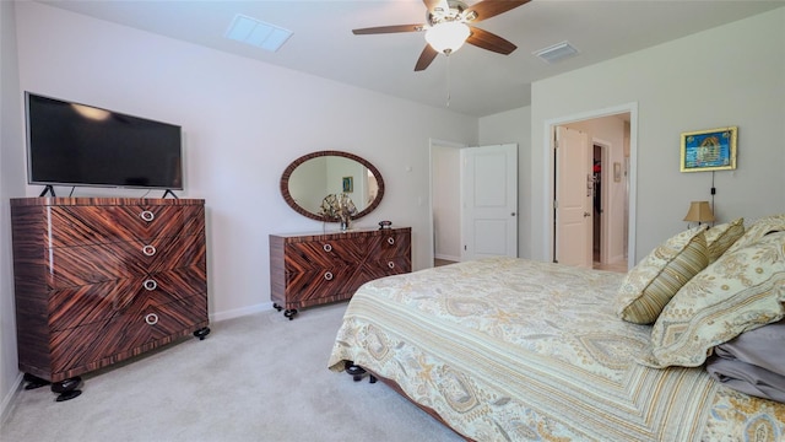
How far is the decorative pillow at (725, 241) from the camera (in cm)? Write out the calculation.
Edges: (707, 253), (744, 219)
Actual size ≈ 19.9 cm
Size in the image = √((744 − 707)² + (253 − 219)²) = 50 px
Focal length ≈ 330 px
Distance from the camera = focal length × actual size / size in the image = 330 × 19.9 / 50 = 131.3 cm
